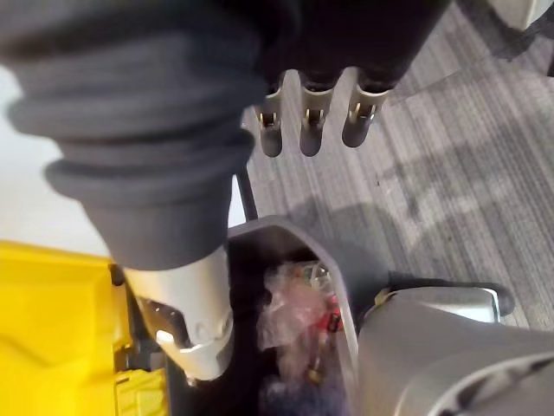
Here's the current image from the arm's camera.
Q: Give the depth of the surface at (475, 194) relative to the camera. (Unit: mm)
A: 482 millimeters
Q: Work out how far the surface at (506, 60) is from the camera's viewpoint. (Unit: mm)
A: 483 millimeters
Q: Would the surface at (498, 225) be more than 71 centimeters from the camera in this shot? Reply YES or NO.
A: NO
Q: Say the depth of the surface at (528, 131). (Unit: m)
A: 0.456 meters
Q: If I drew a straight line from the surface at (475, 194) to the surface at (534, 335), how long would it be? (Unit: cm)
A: 42.0 centimeters
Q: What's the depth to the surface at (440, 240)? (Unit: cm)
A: 49.9 centimeters
